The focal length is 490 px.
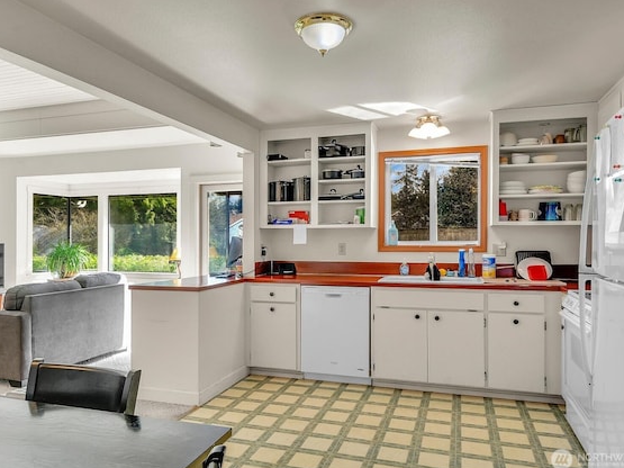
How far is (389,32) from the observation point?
2.63 meters

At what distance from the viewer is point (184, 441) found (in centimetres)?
115

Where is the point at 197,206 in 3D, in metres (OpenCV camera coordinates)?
(-1.36, -0.33, 5.75)

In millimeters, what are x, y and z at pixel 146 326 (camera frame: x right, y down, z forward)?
(-1260, 707, 3685)

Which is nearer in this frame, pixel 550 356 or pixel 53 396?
pixel 53 396

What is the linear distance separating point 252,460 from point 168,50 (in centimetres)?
238

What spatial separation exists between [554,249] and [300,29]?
3.10m

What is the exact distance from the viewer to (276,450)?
2851 mm

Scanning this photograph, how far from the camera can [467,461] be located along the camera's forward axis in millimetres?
2731

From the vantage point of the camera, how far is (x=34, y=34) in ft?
7.59

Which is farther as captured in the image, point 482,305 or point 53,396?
point 482,305

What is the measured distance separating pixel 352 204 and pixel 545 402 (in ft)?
7.70

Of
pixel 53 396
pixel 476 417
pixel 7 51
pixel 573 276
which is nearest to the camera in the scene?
pixel 53 396

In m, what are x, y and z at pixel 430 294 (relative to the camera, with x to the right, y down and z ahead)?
(0.95, 0.49, 3.99)

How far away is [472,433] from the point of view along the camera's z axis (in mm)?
3144

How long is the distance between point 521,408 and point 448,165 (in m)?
2.21

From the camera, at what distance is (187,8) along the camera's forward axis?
232cm

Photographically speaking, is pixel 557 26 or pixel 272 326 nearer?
pixel 557 26

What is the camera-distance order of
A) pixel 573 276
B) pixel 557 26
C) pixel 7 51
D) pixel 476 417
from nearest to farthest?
pixel 7 51, pixel 557 26, pixel 476 417, pixel 573 276

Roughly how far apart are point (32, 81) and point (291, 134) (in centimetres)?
227

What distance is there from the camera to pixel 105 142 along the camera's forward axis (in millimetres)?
5250

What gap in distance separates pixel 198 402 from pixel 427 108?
2.94 metres

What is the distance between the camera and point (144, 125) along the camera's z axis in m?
4.29
